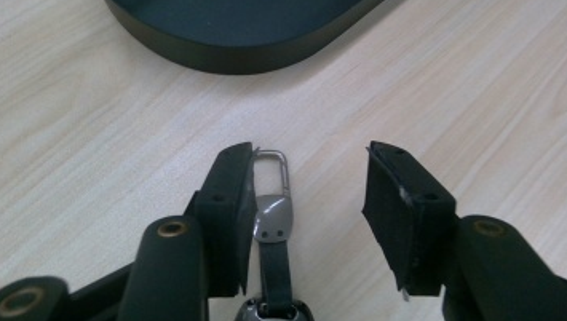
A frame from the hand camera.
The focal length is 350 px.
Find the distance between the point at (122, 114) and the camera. Approx. 164 mm.
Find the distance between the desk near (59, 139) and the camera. Approx. 158 mm.
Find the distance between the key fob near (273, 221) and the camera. Approx. 153 mm.
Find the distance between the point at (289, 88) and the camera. Approx. 177 mm.
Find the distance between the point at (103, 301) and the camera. Approx. 64 mm.
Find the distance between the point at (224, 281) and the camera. Approx. 78 mm.
